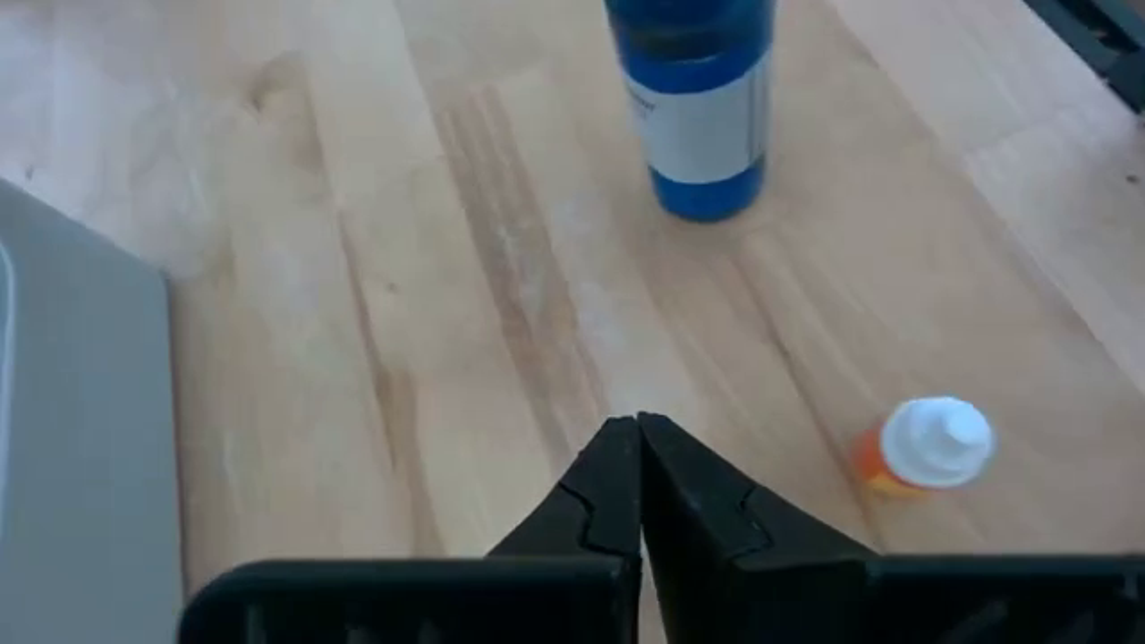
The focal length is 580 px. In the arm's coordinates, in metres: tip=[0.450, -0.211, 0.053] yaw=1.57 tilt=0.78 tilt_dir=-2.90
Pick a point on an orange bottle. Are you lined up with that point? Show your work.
Orange bottle: pixel (916, 446)
Where the gripper would land if it went straight down: (662, 473)
Error right in the picture ~ 0.052 m
Error up in the picture ~ -0.004 m
Picture right, in the arm's axes = (cos(yaw), sin(yaw)) = (cos(1.57), sin(1.57)) = (0.001, 1.000)
Picture up, in the arm's axes = (-sin(yaw), cos(yaw)) = (-1.000, 0.001)
Move = error right * picture right + error up * picture up = 0.052 * (0.001, 1.000) + (-0.004) * (-1.000, 0.001) = (0.004, 0.052) m
New position = tip + move = (0.450, -0.211) + (0.004, 0.052) = (0.454, -0.159) m
Distance to move = sqrt(0.004**2 + 0.052**2) = 0.052 m
Lined up (within 0.02 m)? 0.052 >= 0.02, so no
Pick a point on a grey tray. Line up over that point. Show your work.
Grey tray: pixel (74, 412)
Where the gripper would land if it went straight down: (662, 473)
Error right in the picture ~ -0.165 m
Error up in the picture ~ 0.018 m
Picture right, in the arm's axes = (cos(yaw), sin(yaw)) = (cos(1.57), sin(1.57)) = (0.001, 1.000)
Picture up, in the arm's axes = (-sin(yaw), cos(yaw)) = (-1.000, 0.001)
Move = error right * picture right + error up * picture up = -0.165 * (0.001, 1.000) + 0.018 * (-1.000, 0.001) = (-0.018, -0.165) m
New position = tip + move = (0.450, -0.211) + (-0.018, -0.165) = (0.432, -0.376) m
Distance to move = sqrt((-0.018)**2 + (-0.165)**2) = 0.166 m
Already lined up (within 0.02 m)? 0.166 >= 0.02, so no
